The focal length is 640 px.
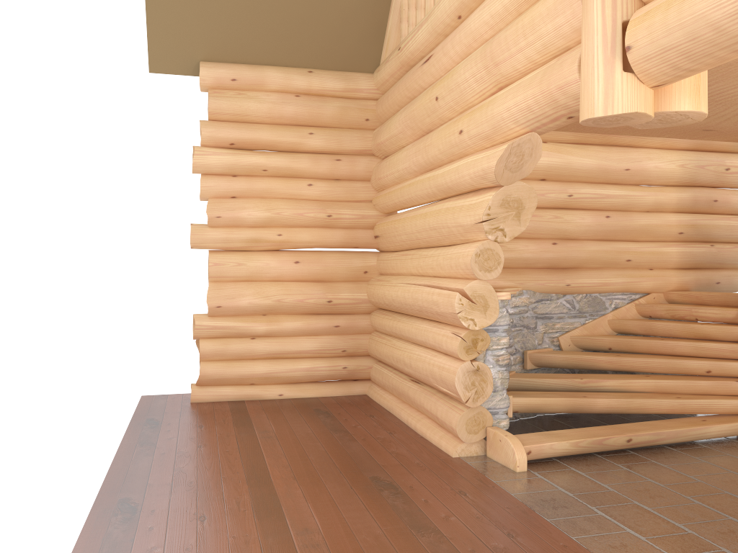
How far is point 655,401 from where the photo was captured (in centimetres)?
636

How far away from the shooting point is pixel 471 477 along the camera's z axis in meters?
5.29

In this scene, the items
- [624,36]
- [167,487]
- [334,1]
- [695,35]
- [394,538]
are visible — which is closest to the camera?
[695,35]

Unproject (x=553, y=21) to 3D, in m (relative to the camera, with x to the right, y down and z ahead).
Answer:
(1.23, -1.70, 4.27)

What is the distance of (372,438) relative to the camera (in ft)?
21.3

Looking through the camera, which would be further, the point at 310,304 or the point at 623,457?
the point at 310,304

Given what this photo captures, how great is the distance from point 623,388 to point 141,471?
480cm

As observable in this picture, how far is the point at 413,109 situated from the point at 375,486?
399 centimetres

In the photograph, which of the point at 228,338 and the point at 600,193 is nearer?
the point at 600,193

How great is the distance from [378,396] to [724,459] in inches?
156

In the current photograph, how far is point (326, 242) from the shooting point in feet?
28.4

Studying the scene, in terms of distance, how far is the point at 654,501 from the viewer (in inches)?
186

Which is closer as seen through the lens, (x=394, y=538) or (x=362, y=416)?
(x=394, y=538)

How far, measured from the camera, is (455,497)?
4824 mm

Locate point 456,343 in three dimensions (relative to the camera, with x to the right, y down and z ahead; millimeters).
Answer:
(801, 616, 5843)

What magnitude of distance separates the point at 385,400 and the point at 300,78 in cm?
431

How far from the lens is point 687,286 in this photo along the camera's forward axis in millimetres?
7853

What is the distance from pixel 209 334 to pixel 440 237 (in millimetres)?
3479

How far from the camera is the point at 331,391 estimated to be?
28.4 feet

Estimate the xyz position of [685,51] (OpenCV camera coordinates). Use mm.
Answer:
(1577, -1122, 3183)

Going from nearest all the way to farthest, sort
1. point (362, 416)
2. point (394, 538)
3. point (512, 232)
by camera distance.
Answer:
point (394, 538) < point (512, 232) < point (362, 416)

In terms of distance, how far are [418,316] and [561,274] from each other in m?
1.81

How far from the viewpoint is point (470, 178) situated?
5.61 meters
